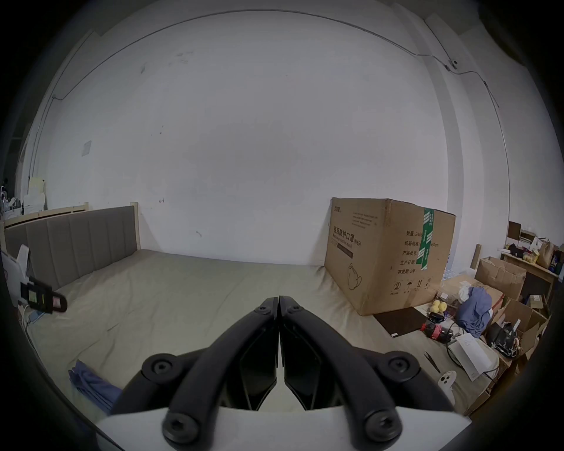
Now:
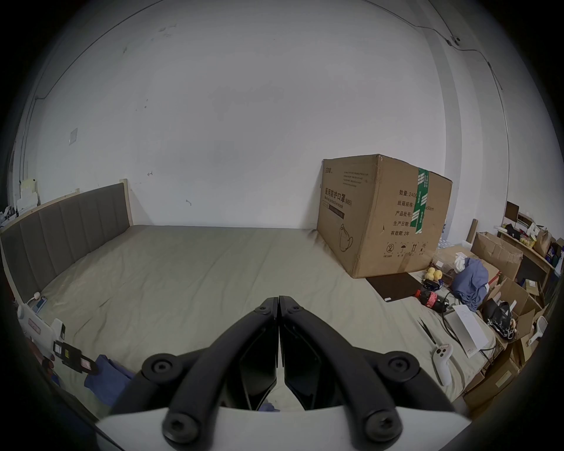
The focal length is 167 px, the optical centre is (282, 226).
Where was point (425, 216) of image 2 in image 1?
[430, 253]
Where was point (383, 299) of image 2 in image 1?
[390, 334]
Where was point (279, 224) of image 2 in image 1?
[287, 260]
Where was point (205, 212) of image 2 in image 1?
[215, 244]
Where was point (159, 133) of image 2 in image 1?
[174, 162]
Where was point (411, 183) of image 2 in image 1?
[418, 223]
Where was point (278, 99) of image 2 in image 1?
[290, 137]
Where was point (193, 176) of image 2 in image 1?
[205, 208]
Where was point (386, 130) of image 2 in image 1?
[391, 166]
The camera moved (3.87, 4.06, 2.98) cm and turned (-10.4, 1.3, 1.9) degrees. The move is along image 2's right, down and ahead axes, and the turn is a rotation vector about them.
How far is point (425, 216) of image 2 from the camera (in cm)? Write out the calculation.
In image 1: (430, 253)
Lens distortion: too large to triangulate
Estimated depth ≈ 56.7 cm
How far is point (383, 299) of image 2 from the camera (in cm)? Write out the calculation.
In image 1: (390, 334)
Lens distortion: too large to triangulate
Estimated depth ≈ 50.0 cm
